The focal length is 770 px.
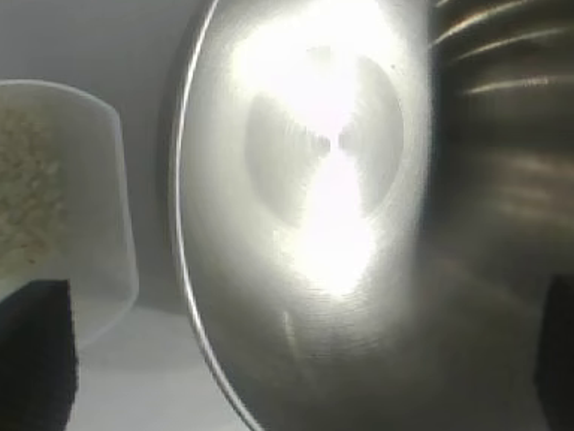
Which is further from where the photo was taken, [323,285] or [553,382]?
[323,285]

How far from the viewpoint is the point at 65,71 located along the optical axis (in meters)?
0.26

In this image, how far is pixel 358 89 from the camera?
305mm

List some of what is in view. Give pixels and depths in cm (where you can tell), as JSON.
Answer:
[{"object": "bowl", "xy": [426, 154], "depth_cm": 31.9}, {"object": "scoop", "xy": [105, 186]}]

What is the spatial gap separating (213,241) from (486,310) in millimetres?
108

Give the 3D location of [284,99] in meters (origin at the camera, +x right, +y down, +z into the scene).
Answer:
(-0.001, -0.044, 0.292)

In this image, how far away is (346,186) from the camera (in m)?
0.31

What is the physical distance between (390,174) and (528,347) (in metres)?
0.09

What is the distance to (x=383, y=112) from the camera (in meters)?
0.31

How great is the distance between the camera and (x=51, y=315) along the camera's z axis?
11.5 centimetres

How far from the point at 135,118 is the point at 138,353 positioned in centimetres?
8.6

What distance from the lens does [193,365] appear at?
0.992 feet

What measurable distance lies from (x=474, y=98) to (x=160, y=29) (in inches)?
5.01

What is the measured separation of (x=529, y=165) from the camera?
30.3cm

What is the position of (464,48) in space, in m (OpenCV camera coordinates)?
(0.070, -0.066, 0.300)

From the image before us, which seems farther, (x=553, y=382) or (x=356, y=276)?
(x=356, y=276)

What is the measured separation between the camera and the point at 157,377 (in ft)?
0.97
